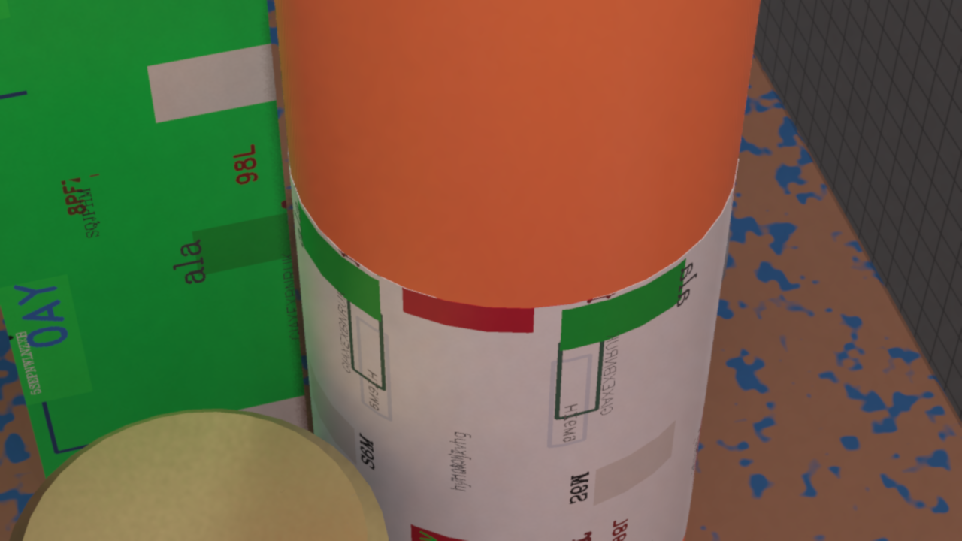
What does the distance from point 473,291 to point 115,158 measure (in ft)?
0.38

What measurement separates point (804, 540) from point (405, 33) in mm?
243

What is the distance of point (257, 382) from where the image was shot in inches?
19.96

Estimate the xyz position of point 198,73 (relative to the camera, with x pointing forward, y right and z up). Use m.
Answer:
(0.428, -0.061, 0.042)

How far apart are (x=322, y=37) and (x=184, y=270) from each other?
150 mm

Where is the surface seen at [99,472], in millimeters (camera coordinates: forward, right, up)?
(390, -75, -40)

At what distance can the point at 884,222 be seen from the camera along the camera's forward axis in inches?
47.49

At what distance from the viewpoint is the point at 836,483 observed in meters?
0.53

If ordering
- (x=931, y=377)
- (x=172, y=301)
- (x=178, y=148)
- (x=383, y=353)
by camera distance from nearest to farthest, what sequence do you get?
(x=383, y=353) < (x=178, y=148) < (x=172, y=301) < (x=931, y=377)

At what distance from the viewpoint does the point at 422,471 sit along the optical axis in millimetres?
402

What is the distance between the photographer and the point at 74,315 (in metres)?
0.47

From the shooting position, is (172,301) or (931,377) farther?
(931,377)

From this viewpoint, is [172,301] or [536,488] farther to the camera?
[172,301]

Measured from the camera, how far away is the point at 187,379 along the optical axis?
499 mm

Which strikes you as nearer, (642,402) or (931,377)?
(642,402)

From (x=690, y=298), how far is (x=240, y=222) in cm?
12.7

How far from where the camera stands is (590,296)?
0.36 meters

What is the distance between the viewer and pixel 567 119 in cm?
32.6

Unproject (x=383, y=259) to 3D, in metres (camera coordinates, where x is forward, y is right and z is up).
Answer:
(0.361, -0.018, 0.002)

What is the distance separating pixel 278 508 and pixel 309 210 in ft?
0.19

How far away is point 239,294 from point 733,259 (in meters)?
0.17

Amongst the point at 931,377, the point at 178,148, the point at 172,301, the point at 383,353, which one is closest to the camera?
the point at 383,353

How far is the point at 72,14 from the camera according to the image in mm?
407
